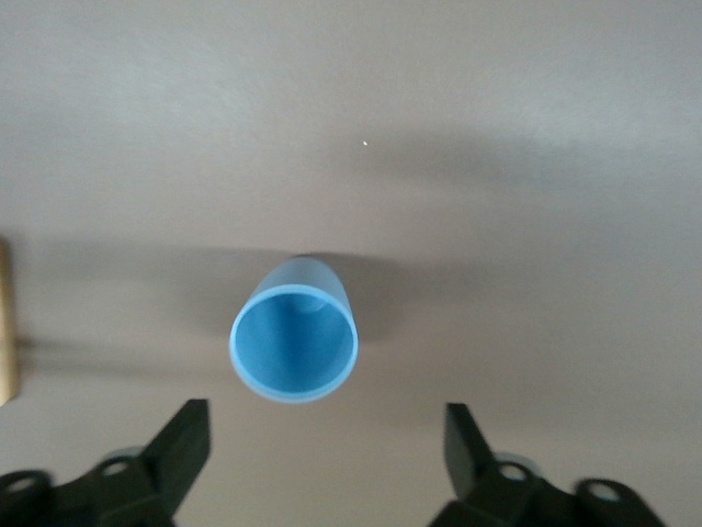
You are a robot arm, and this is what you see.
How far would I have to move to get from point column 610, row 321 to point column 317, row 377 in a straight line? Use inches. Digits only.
10.8
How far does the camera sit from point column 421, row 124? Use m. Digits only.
0.323
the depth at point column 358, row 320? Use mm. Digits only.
371
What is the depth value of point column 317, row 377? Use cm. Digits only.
29.3
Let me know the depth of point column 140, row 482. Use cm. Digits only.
10.3
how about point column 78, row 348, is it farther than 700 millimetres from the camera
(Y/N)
N
